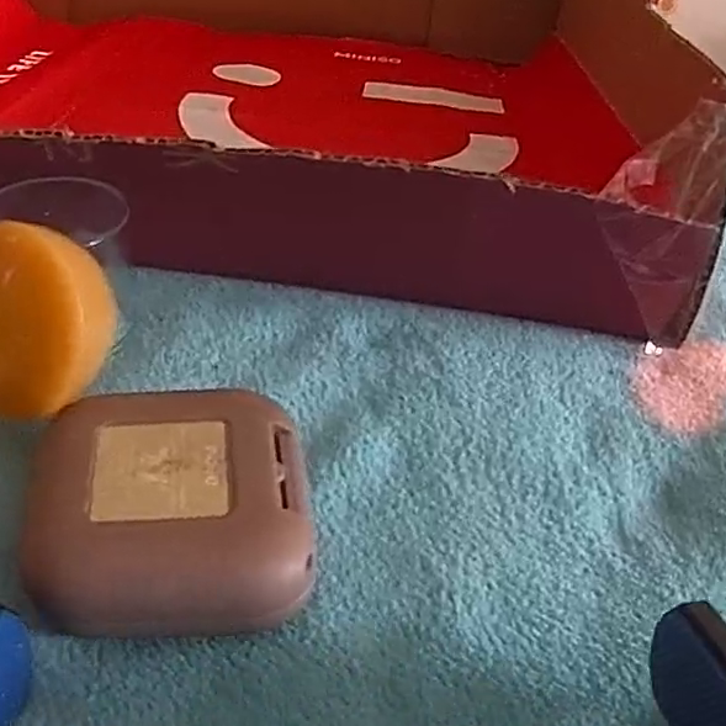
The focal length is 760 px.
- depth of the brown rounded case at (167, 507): 11.6 centimetres
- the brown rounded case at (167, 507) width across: 4.6 centimetres
